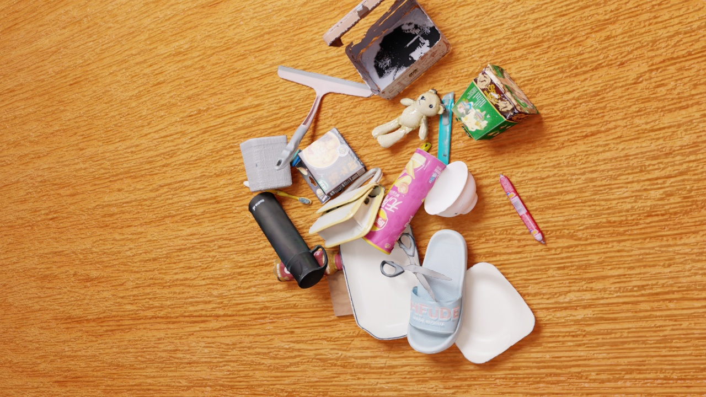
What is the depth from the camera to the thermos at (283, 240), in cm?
111.1
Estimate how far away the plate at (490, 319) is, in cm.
99.2
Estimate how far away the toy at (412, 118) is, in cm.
102.4
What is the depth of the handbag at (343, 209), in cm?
105.0
